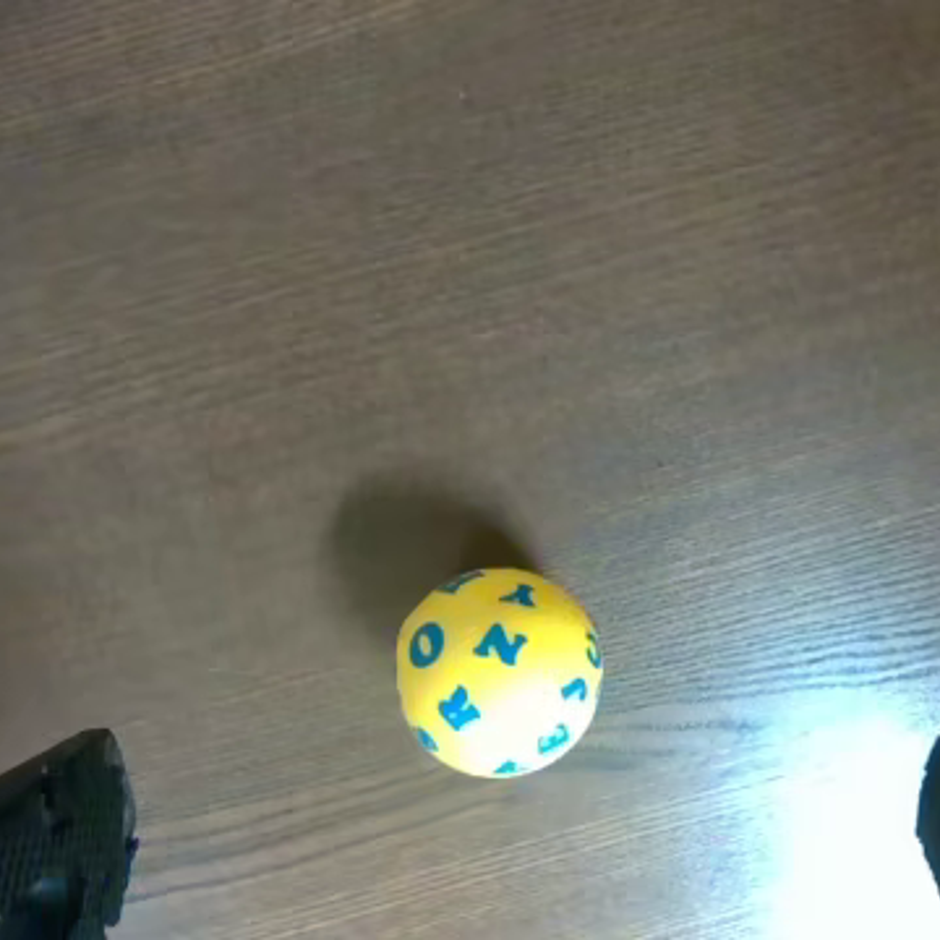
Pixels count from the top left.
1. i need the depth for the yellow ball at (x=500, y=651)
roughly 24.7 centimeters
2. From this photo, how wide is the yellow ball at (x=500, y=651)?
roughly 6.1 centimeters
